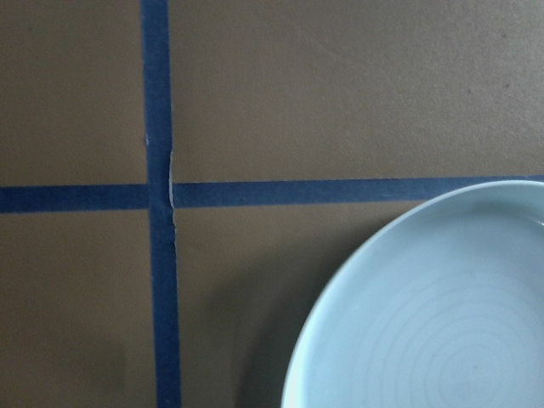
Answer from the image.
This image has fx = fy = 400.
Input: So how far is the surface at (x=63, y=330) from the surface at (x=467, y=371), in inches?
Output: approx. 7 in
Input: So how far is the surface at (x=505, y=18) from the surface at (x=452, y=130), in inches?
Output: approx. 2 in
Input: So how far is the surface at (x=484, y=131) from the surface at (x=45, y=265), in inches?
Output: approx. 8 in
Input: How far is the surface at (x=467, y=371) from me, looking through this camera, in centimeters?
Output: approx. 19 cm
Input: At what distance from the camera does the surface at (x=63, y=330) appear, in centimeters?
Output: approx. 17 cm
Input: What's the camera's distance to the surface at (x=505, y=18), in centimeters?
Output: approx. 19 cm
